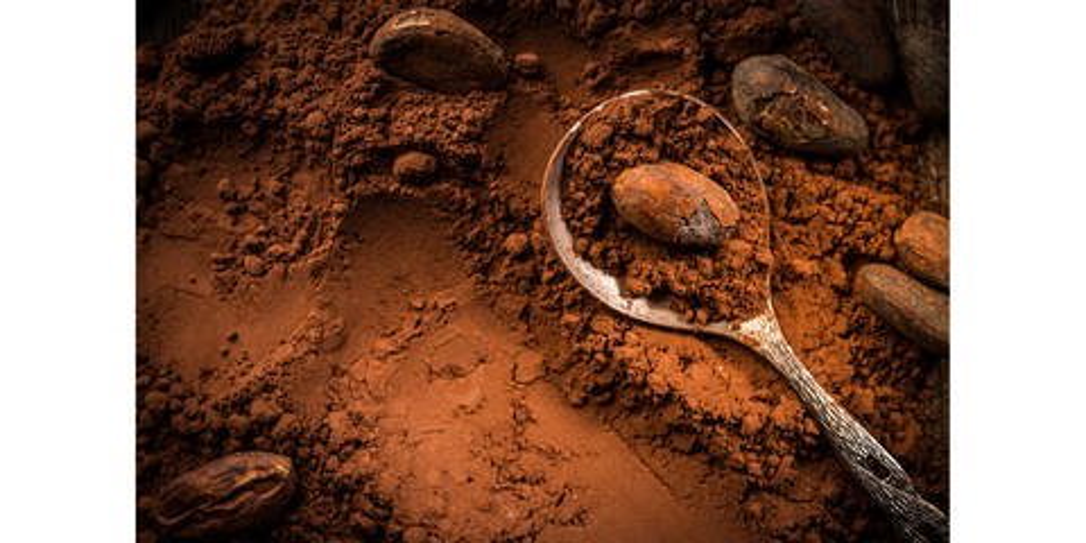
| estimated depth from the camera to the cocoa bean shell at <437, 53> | 12 cm |
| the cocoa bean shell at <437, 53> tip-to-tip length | 2 cm |
